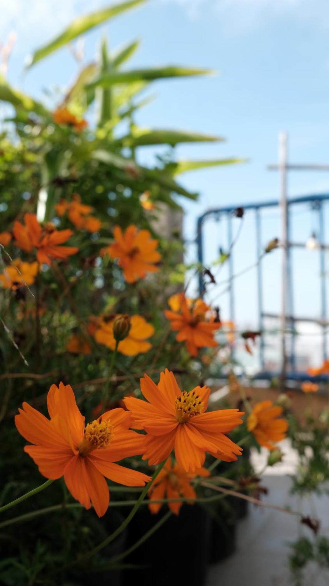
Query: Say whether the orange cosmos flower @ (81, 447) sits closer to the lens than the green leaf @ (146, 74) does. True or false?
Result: True
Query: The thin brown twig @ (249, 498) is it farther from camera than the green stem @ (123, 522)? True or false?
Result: True
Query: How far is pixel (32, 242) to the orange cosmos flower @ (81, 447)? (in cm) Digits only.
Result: 15.2
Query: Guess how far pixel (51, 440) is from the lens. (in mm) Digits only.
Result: 324
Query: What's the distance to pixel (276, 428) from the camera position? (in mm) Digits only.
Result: 445
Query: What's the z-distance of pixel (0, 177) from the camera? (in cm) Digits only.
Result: 89.0
